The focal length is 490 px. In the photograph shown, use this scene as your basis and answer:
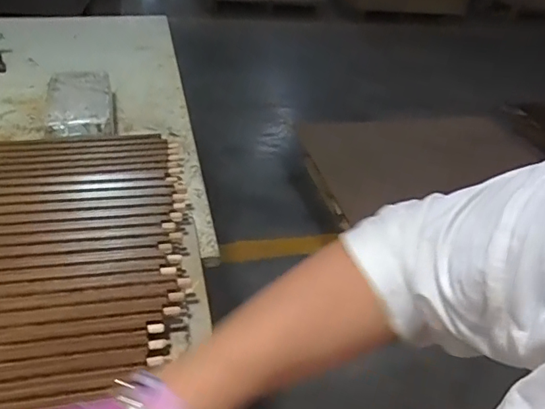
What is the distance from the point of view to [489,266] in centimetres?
25.5

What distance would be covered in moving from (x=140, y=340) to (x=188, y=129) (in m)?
0.54

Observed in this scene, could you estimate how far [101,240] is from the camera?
0.57 meters

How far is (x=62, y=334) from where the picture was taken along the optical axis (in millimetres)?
461

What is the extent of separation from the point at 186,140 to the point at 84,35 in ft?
2.11

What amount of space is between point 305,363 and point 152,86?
87.0 centimetres

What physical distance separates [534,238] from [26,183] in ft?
2.08

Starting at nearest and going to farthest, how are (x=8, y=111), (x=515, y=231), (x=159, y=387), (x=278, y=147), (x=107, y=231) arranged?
(x=515, y=231), (x=159, y=387), (x=107, y=231), (x=8, y=111), (x=278, y=147)

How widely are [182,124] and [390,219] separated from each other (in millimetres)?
661

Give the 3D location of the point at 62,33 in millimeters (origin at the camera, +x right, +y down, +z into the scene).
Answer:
(-564, -459, 1313)

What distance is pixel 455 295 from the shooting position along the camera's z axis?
27.5cm

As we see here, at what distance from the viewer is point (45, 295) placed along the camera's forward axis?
19.64 inches

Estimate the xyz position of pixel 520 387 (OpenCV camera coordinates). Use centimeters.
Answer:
(11.5, 8.5, 22.7)

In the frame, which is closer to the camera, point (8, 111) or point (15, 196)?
point (15, 196)

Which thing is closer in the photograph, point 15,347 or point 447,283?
point 447,283

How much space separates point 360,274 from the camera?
32.7cm

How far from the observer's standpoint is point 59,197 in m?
0.64

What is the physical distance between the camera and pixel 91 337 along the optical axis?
0.46 metres

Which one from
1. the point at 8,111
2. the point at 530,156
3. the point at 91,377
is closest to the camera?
the point at 91,377

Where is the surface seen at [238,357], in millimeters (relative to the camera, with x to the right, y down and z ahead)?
(-21, 92, 294)

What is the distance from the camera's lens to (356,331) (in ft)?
1.06

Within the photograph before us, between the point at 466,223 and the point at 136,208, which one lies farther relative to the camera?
the point at 136,208

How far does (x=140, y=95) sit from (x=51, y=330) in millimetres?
658
